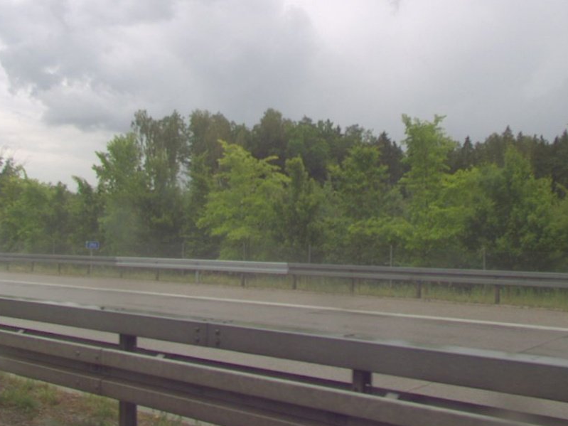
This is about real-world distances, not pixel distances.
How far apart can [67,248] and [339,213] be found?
15.9 metres

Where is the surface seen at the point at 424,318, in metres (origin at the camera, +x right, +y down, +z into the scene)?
(2.70, 1.98, 13.72)

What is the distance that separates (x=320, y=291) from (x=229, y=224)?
22.0 ft

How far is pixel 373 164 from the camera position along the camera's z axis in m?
23.0

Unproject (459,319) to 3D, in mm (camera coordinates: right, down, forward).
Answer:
(3385, 1997, 13749)

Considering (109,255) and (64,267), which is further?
(109,255)

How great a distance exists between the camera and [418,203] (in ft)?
71.3

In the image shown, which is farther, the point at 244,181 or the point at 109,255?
the point at 109,255

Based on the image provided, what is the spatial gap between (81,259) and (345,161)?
1147 cm

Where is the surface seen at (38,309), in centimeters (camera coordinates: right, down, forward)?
(-532, 203, 1516)

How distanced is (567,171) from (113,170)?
19.6 meters

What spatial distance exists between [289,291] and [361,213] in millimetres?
4154

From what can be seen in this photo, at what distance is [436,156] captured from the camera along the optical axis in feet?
71.5

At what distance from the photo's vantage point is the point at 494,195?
63.9 ft

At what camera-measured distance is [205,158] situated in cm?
2818

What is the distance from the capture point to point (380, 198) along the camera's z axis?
886 inches

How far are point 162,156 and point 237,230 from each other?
19.1 ft

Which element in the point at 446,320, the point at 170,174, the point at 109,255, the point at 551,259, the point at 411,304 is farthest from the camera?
the point at 109,255

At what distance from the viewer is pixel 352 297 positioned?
59.7ft

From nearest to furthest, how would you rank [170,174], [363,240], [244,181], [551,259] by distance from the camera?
[551,259]
[363,240]
[244,181]
[170,174]

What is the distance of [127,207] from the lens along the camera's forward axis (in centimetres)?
2988

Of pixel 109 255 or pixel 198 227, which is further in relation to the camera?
pixel 109 255

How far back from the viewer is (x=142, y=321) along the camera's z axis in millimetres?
13467
